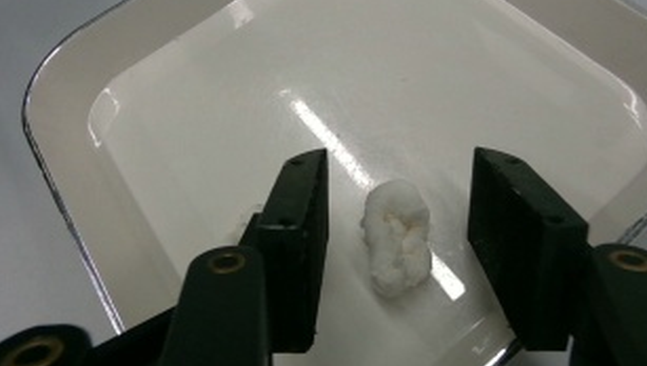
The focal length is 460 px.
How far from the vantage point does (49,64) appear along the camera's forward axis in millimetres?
145

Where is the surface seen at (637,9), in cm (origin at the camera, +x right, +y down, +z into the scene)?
(8.4, -4.6, 11.2)

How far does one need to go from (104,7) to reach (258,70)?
0.077 m

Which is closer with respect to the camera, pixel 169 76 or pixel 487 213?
pixel 487 213

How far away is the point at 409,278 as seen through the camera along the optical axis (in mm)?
104

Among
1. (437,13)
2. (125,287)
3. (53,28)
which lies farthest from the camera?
(53,28)

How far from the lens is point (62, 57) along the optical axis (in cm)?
14.7

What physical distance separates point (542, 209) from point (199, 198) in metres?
0.095

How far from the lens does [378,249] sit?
10.7 centimetres

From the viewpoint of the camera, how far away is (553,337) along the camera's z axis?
0.071 m

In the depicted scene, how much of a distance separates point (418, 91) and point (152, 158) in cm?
8.3

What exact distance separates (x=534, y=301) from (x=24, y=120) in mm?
139

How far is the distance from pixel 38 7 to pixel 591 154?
209 millimetres

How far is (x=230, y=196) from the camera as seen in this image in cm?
13.2

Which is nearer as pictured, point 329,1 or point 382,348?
point 382,348

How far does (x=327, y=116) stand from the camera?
5.39 inches

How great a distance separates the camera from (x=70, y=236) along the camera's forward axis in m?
0.139

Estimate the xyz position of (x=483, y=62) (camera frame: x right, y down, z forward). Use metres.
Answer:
(0.049, -0.037, 0.135)

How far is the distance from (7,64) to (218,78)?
8.7 cm

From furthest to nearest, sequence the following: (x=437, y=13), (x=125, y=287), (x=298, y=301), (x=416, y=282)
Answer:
(x=437, y=13) → (x=125, y=287) → (x=416, y=282) → (x=298, y=301)

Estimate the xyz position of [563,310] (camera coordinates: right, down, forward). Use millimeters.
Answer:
(37, 20, 69)

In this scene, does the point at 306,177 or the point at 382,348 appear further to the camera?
the point at 382,348

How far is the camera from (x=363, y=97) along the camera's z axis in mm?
138
